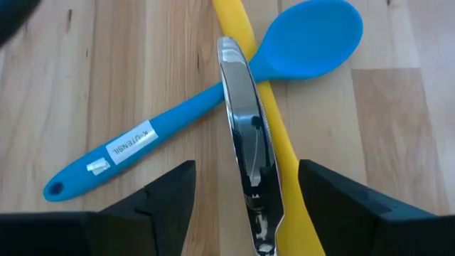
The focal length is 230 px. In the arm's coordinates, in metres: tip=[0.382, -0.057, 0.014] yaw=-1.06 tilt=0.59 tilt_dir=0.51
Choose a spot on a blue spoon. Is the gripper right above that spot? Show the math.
Blue spoon: pixel (214, 100)
Where the gripper would land: (249, 171)
Gap right in the picture: about -0.018 m
Gap up in the picture: about 0.038 m
Picture right, in the arm's axes = (cos(yaw), sin(yaw)) = (cos(-1.06), sin(-1.06)) = (0.489, -0.872)
Picture up, in the arm's axes = (-sin(yaw), cos(yaw)) = (0.872, 0.489)
Move = gap right * picture right + gap up * picture up = -0.018 * (0.489, -0.872) + 0.038 * (0.872, 0.489) = (0.024, 0.034) m
New position = tip + move = (0.382, -0.057) + (0.024, 0.034) = (0.406, -0.023) m
Length of the move = sqrt(0.024^2 + 0.034^2) = 0.042 m
Lined up (within 0.02 m)? 0.042 >= 0.02, so no
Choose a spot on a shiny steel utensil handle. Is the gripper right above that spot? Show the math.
Shiny steel utensil handle: pixel (245, 143)
Where the gripper would land: (249, 171)
Gap right in the picture: about -0.002 m
Gap up in the picture: about 0.014 m
Picture right, in the arm's axes = (cos(yaw), sin(yaw)) = (cos(-1.06), sin(-1.06)) = (0.489, -0.872)
Picture up, in the arm's axes = (-sin(yaw), cos(yaw)) = (0.872, 0.489)
Move = gap right * picture right + gap up * picture up = -0.002 * (0.489, -0.872) + 0.014 * (0.872, 0.489) = (0.011, 0.009) m
New position = tip + move = (0.382, -0.057) + (0.011, 0.009) = (0.393, -0.048) m
Length of the move = sqrt(0.011^2 + 0.009^2) = 0.014 m
Lined up (within 0.02 m)? 0.014 < 0.02, so yes
